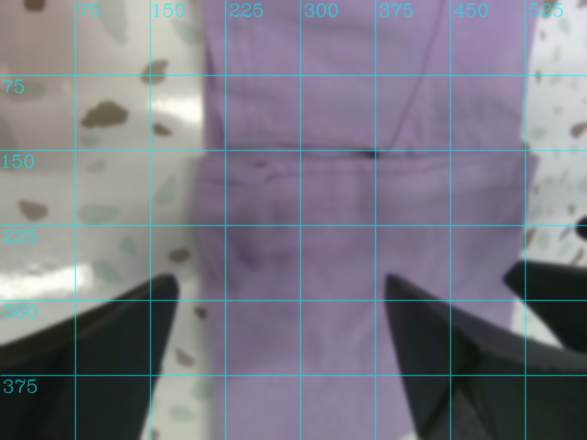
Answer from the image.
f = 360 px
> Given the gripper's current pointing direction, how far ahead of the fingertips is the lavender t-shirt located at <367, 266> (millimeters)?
50
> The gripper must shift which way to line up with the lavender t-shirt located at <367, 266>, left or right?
right
